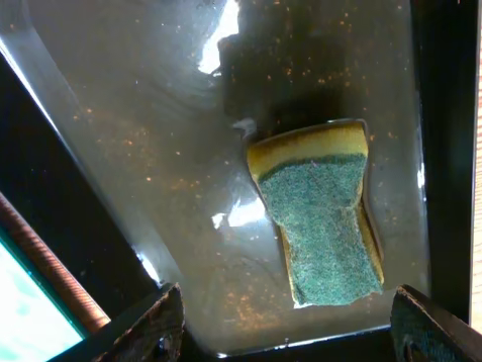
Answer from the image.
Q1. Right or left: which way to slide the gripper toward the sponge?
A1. right

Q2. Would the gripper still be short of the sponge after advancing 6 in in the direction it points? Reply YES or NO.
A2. NO

